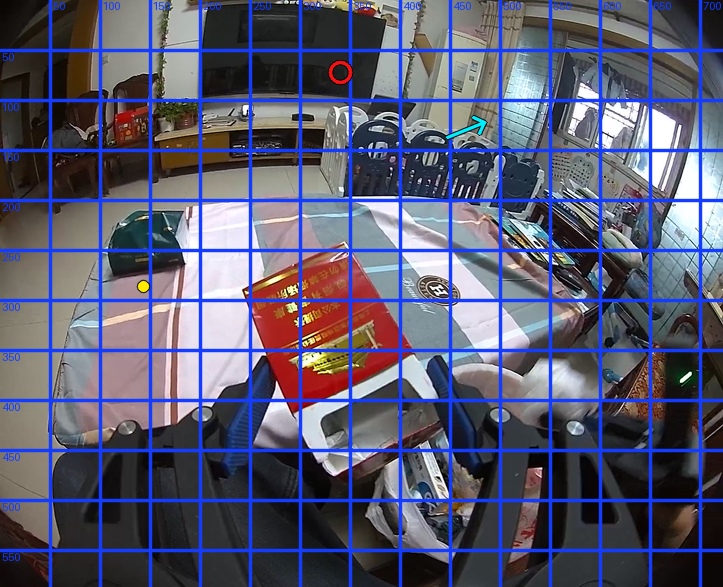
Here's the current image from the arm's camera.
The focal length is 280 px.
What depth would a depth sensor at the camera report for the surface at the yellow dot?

Around 15.0 in.

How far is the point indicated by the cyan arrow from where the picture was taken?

Around 92.1 in.

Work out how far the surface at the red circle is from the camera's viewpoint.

Around 81.2 in.

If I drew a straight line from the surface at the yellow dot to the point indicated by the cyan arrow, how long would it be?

Around 126.8 in.

